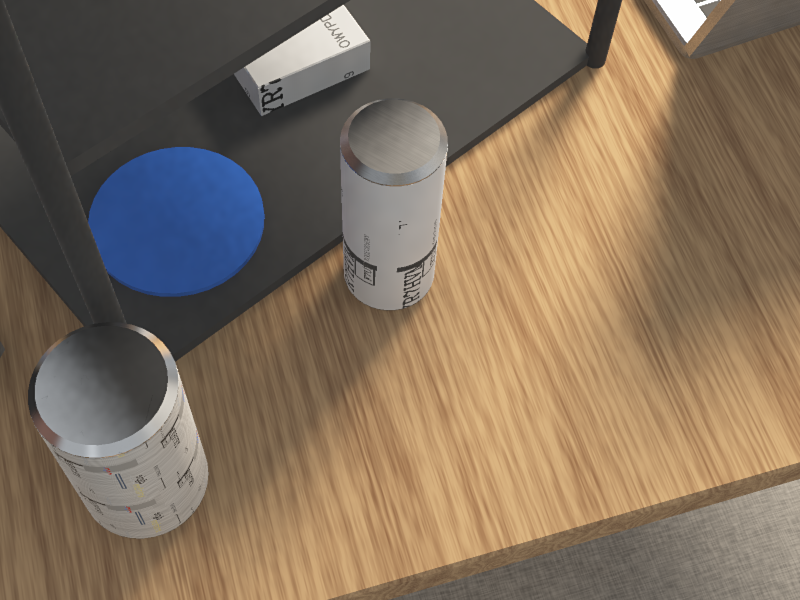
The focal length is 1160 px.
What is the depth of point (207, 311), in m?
0.658
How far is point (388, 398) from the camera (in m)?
0.644
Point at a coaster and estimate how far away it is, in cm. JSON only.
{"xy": [177, 221], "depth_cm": 68.2}
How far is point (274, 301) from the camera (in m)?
0.672
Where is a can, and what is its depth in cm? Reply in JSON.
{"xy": [120, 428], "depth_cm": 50.1}
